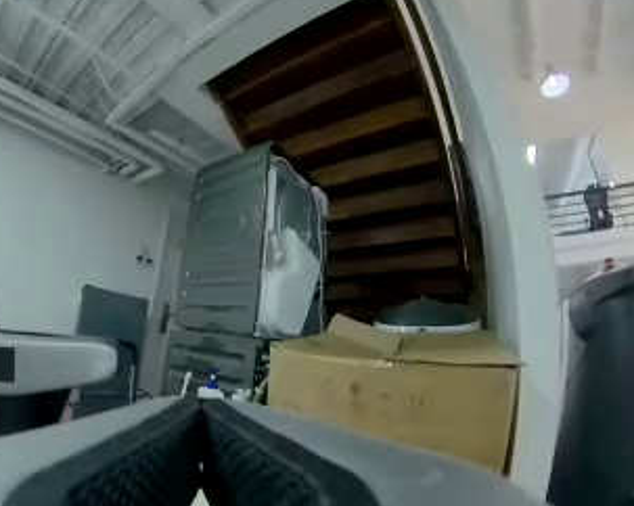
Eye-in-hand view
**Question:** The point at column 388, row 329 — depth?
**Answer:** 1.62 metres.

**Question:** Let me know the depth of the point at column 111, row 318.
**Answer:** 2.22 metres.

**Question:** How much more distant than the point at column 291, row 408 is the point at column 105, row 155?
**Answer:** 1.66 metres.

